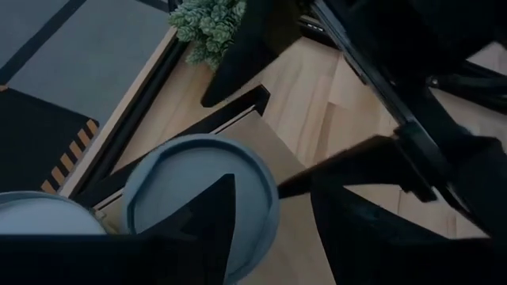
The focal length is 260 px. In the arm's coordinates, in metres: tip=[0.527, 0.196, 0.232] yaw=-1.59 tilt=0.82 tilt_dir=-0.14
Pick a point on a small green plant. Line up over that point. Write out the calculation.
Small green plant: pixel (207, 22)
Where the gripper would land: (275, 194)
Error right in the image ≈ -0.053 m
Error up in the image ≈ 0.224 m
Image right, in the arm's axes = (cos(yaw), sin(yaw)) = (cos(-1.59), sin(-1.59)) = (-0.019, -1.000)
Image up, in the arm's axes = (-sin(yaw), cos(yaw)) = (1.000, -0.019)
Move = error right · image right + error up · image up = -0.053 · (-0.019, -1.000) + 0.224 · (1.000, -0.019) = (0.225, 0.049) m
Target = tip + move = (0.527, 0.196) + (0.225, 0.049) = (0.752, 0.245) m
Distance to move = √(0.225² + 0.049²) = 0.230 m
Already lined up (within 0.02 m)? 0.230 ≥ 0.02, so no
